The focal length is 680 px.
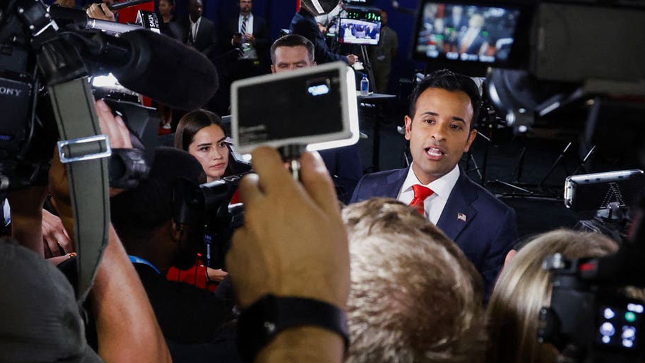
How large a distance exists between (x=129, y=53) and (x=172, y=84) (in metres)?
0.10

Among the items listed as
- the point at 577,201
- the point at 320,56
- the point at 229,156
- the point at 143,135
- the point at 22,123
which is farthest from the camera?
the point at 320,56

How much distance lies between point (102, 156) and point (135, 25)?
398 mm

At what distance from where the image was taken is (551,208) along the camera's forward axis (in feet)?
20.8

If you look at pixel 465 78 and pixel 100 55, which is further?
pixel 465 78

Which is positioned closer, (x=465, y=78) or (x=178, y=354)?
(x=178, y=354)

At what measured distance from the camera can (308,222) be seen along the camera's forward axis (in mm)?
642

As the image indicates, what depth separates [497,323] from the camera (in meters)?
1.12

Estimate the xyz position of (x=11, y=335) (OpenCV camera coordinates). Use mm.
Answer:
(-380, 188, 811)

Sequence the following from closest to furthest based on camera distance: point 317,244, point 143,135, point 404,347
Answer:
point 317,244 → point 404,347 → point 143,135

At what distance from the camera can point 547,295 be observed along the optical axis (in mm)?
1068

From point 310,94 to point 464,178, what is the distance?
1.79 meters

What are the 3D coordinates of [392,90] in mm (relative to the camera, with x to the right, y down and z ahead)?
(1221, -1580, 11859)

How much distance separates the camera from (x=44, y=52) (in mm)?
1063

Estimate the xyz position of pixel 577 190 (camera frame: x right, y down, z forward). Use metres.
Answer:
(0.96, 0.04, 2.59)

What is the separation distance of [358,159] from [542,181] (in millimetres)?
4138

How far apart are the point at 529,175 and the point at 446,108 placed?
592 centimetres

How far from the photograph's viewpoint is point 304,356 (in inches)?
25.1

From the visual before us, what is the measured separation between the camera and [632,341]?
81 centimetres

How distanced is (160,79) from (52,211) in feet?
5.72

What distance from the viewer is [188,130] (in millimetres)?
3134

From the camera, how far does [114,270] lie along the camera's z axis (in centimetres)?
119

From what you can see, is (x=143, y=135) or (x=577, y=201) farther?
(x=577, y=201)
